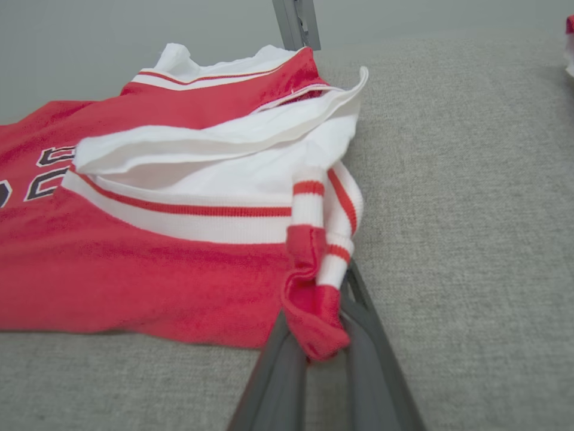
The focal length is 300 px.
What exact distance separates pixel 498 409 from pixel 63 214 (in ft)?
0.643

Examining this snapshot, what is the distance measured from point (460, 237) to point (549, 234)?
0.107ft

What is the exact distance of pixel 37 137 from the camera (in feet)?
0.770

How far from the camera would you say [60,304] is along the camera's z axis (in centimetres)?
12.7

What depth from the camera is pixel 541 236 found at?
9.8 cm

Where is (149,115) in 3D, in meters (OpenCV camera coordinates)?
(-0.095, -0.069, 0.223)

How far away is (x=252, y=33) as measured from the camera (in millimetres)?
557

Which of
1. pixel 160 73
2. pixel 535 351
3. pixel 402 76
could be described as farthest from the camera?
pixel 160 73

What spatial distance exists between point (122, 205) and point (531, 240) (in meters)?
0.169

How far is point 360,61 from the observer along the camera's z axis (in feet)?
0.781

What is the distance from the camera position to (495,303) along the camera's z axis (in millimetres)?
87

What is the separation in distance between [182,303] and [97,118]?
18.9cm

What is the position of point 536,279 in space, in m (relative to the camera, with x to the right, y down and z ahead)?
(0.085, 0.022, 0.088)

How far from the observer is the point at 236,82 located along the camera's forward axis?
0.776ft

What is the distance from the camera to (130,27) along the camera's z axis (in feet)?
1.892

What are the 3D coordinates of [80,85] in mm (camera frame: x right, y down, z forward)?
(-423, -265, 667)

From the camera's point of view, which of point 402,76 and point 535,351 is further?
point 402,76

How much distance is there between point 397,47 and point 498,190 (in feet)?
0.619

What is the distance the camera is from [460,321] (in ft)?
0.284

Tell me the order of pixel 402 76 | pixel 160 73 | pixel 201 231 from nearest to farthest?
pixel 201 231 → pixel 402 76 → pixel 160 73

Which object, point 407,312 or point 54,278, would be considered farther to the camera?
point 54,278

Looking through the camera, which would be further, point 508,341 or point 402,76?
point 402,76

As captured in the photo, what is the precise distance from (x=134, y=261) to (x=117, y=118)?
14.6 cm
